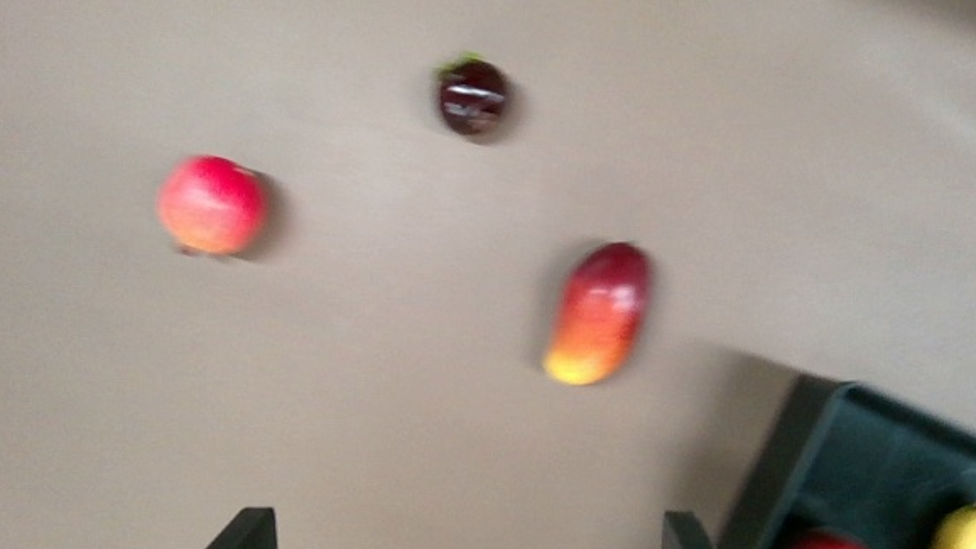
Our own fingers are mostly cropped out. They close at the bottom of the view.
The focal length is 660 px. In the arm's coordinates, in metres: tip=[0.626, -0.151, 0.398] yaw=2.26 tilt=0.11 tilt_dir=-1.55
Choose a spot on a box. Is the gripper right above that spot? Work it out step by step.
Box: pixel (807, 451)
Spot straight below the gripper: (539, 359)
Error right in the image ≈ 0.188 m
Error up in the image ≈ -0.055 m
Image right, in the arm's axes = (cos(yaw), sin(yaw)) = (cos(2.26), sin(2.26)) = (-0.636, 0.772)
Image up, in the arm's axes = (-sin(yaw), cos(yaw)) = (-0.772, -0.636)
Move = error right · image right + error up · image up = 0.188 · (-0.636, 0.772) + (-0.055) · (-0.772, -0.636) = (-0.077, 0.180) m
Target = tip + move = (0.626, -0.151) + (-0.077, 0.180) = (0.549, 0.029) m
Distance to move = √((-0.077)² + 0.180²) = 0.196 m
Lined up (within 0.02 m)? 0.196 ≥ 0.02, so no
